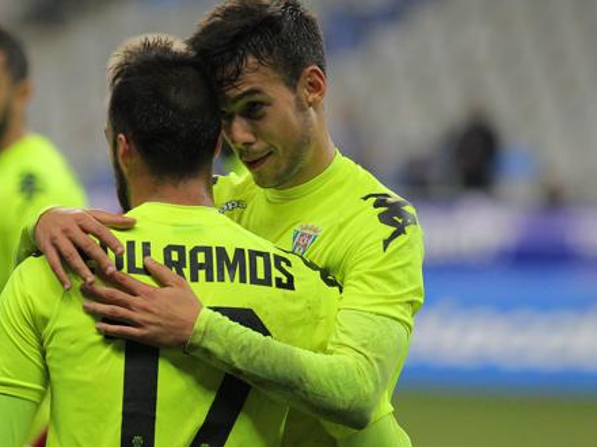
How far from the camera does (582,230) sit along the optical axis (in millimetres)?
26746

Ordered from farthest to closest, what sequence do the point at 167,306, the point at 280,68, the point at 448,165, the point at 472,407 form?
1. the point at 448,165
2. the point at 472,407
3. the point at 280,68
4. the point at 167,306

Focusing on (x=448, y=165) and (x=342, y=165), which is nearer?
(x=342, y=165)

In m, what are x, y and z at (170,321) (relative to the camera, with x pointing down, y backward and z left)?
(0.21, -6.16, 0.28)

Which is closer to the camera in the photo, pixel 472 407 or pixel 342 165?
pixel 342 165

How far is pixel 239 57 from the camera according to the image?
7133 mm

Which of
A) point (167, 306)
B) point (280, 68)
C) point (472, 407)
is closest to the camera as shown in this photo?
point (167, 306)

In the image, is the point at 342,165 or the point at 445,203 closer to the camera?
the point at 342,165

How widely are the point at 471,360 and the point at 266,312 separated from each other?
64.3ft

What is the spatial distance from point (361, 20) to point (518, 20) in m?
2.12

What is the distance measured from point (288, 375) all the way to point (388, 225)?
3.22 feet

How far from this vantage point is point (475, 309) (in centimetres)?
2593

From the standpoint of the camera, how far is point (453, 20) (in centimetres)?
3773

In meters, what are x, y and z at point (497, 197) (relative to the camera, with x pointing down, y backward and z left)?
(-0.26, -27.98, -1.96)

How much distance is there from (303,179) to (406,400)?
16792mm

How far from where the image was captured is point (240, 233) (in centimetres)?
655

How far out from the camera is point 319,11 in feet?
123

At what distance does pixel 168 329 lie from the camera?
6163mm

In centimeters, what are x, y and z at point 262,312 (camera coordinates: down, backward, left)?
(20, -646, 8)

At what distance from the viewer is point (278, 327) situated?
6508 mm

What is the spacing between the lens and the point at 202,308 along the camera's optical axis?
626 centimetres

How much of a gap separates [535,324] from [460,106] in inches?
415

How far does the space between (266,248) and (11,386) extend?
716mm
